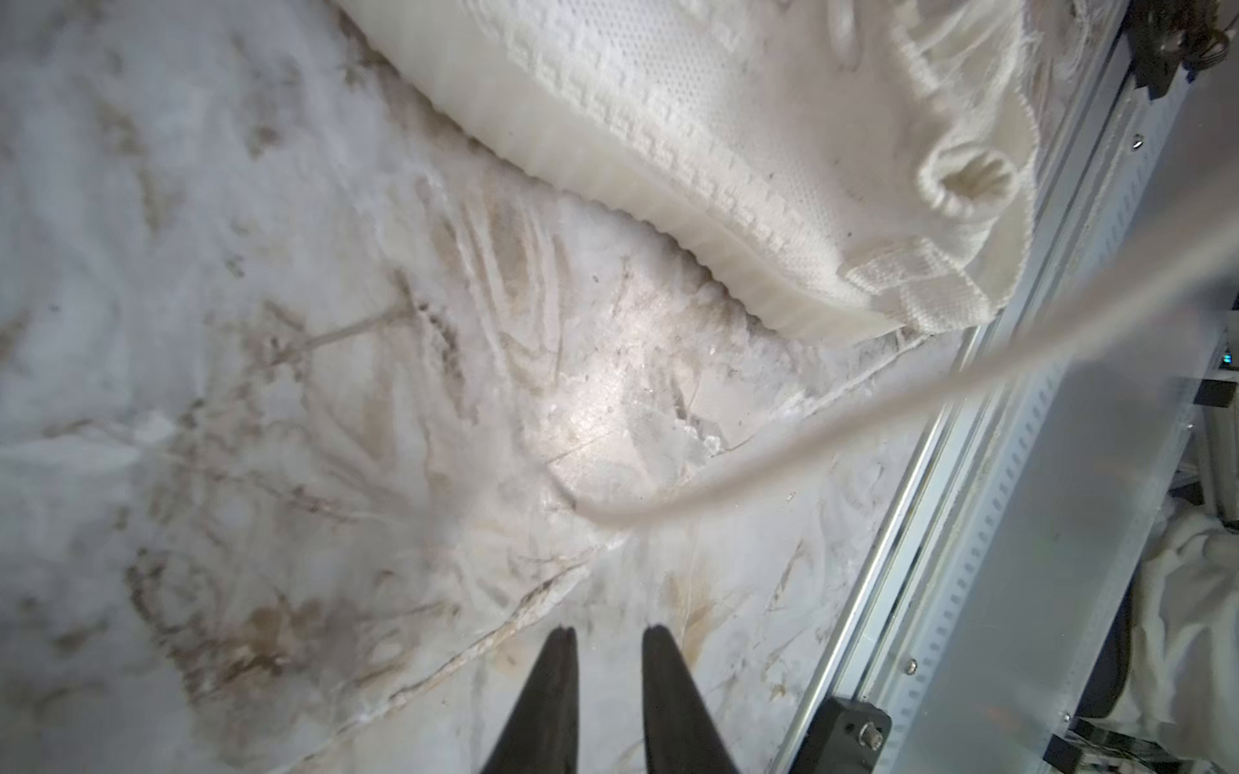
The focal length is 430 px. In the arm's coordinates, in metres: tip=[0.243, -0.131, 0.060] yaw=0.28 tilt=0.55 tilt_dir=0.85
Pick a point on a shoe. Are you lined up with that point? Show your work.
Shoe: pixel (815, 135)
Going straight down, the gripper lands at: (539, 544)
Gap right in the picture ≈ 0.053 m
Gap up in the picture ≈ 0.105 m
Picture right, in the arm's axes = (cos(yaw), sin(yaw)) = (cos(0.28), sin(0.28)) = (0.961, 0.276)
Picture up, in the arm's axes = (-sin(yaw), cos(yaw)) = (-0.276, 0.961)
Move = gap right × picture right + gap up × picture up = 0.053 × (0.961, 0.276) + 0.105 × (-0.276, 0.961) = (0.022, 0.116) m
New position = tip + move = (0.243, -0.131) + (0.022, 0.116) = (0.265, -0.015) m
Distance to move = √(0.022² + 0.116²) = 0.118 m
Lined up (within 0.02 m)? 0.118 ≥ 0.02, so no
